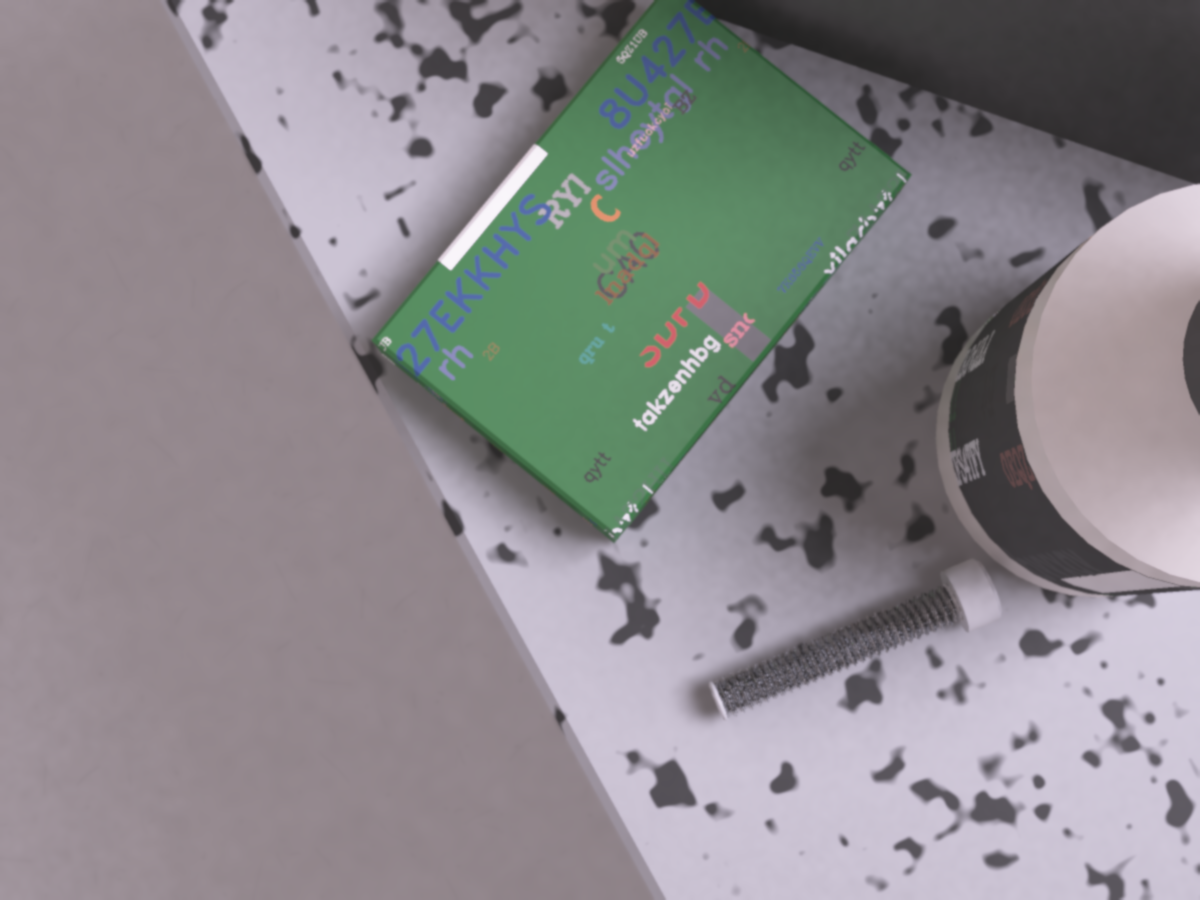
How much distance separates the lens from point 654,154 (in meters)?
0.39

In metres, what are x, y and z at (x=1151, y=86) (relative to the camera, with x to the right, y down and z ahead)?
(0.094, -0.062, 0.366)

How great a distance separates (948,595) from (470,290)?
0.10m

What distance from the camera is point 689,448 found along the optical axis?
0.39 m

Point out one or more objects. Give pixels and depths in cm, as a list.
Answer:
- bolt [868,638]: 39.5 cm

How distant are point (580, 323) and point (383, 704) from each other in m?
0.78

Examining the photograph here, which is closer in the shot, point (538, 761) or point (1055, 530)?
point (1055, 530)

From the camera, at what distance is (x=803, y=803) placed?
1.316 feet

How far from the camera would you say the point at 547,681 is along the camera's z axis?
15.86 inches

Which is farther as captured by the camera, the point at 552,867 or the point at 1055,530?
the point at 552,867

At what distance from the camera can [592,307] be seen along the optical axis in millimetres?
387

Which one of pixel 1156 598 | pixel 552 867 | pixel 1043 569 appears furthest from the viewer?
pixel 552 867

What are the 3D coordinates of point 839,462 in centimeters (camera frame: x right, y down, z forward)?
(4.6, 0.2, 40.7)

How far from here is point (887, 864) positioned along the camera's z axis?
400 millimetres

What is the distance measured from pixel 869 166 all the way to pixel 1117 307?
0.09 metres

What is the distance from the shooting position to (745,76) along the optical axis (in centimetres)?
39.0

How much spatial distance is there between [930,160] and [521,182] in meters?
0.08

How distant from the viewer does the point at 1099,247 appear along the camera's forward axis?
317 mm
